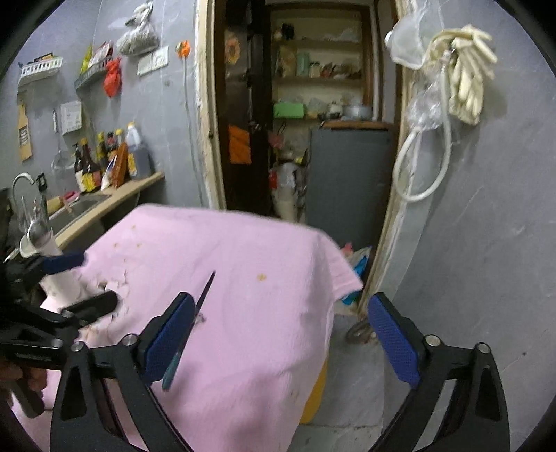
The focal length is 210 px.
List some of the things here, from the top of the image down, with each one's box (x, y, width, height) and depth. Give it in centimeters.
1. green box: [273, 102, 32, 16], 155.2 cm
2. clear plastic jug: [126, 122, 26, 58], 69.4 cm
3. orange cloth: [228, 126, 24, 38], 143.3 cm

